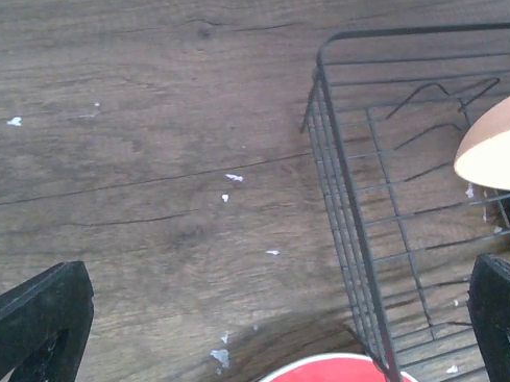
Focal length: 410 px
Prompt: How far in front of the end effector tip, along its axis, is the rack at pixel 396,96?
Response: 327 mm

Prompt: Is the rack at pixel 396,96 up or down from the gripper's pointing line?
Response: down

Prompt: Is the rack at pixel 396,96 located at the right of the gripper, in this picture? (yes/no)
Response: yes

